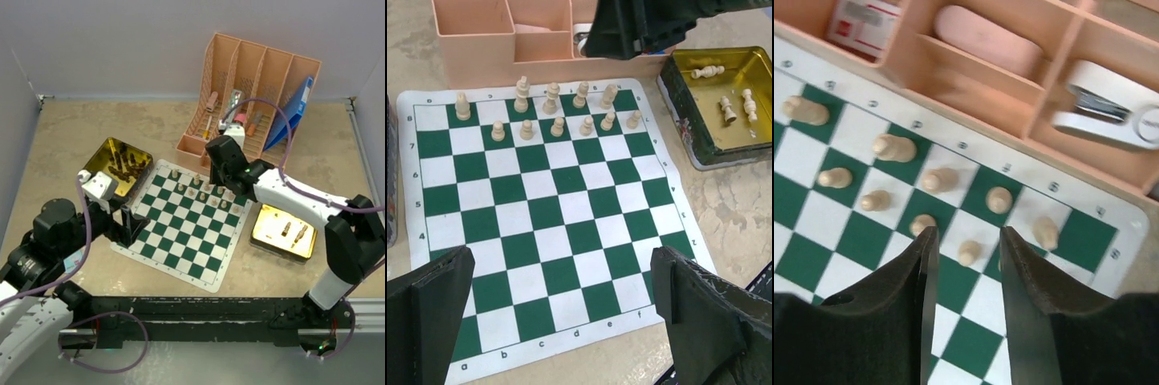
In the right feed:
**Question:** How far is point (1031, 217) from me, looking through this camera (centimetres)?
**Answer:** 25.5 cm

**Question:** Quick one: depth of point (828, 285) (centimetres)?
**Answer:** 27.5 cm

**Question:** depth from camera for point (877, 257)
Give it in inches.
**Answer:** 10.6 in

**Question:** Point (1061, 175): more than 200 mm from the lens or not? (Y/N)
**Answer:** Y

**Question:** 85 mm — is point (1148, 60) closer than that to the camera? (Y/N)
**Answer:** N

